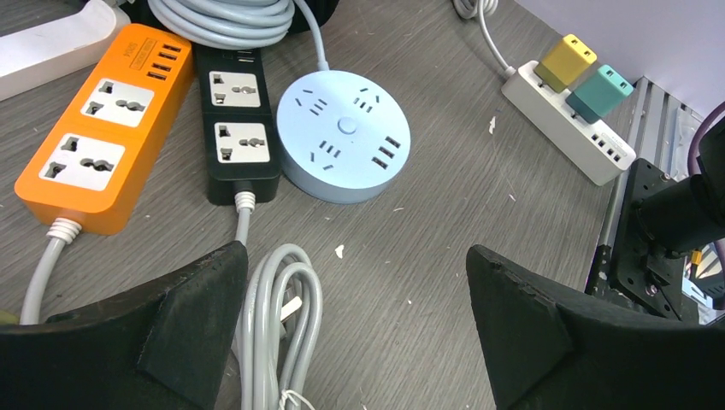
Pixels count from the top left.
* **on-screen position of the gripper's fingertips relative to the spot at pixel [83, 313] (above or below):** above
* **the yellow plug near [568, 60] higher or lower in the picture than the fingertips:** higher
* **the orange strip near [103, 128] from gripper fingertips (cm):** 19
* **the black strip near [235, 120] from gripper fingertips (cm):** 16
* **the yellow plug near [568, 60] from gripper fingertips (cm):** 36
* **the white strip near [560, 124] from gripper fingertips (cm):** 35
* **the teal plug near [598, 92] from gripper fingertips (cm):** 36
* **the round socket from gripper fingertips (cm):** 15
